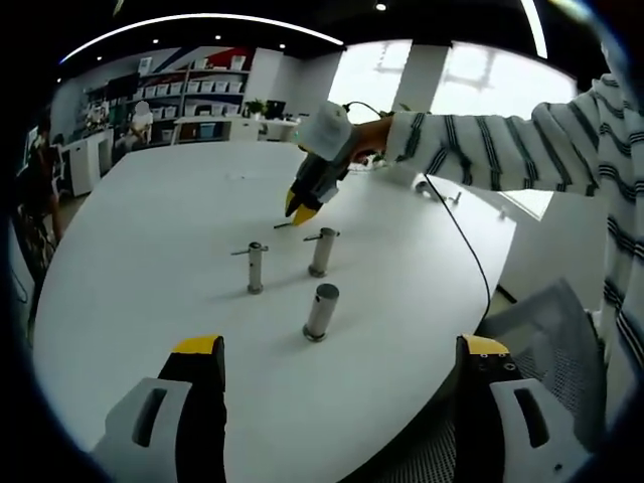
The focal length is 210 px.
Query: Let me check the distance from the point at (x=249, y=94) to the point at (x=265, y=119). Answer in cm.
Result: 207 cm.
Query: Compute the depth of the point at (x=393, y=151) in camera coordinates. Answer in cm.
Result: 28 cm.
Query: What distance separates the point at (x=292, y=345) from the point at (x=281, y=99), in cm?
Result: 604 cm.
Query: Checking: how far is the point at (x=330, y=351) from my camera right now, in cm?
Result: 19 cm.
Query: What's the distance from my viewpoint to the point at (x=218, y=234), in cm?
Result: 29 cm.
Query: Distance of the point at (x=281, y=99) from the lens, in cm?
Result: 451 cm.
Query: Which is closer to where the photo was taken from, the point at (x=265, y=119) or the point at (x=292, y=345)?
Result: The point at (x=292, y=345).
